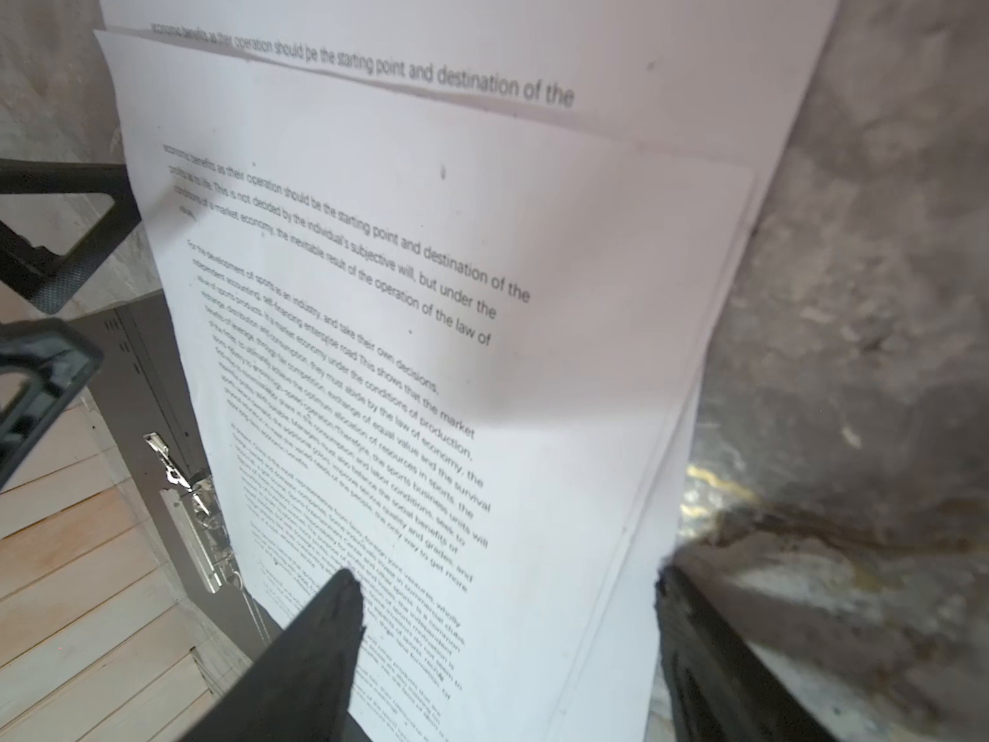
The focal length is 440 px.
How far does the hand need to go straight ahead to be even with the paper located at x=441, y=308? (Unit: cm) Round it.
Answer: approximately 3 centimeters
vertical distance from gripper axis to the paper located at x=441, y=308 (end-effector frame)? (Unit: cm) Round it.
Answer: 5 centimeters up
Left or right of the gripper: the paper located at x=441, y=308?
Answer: left
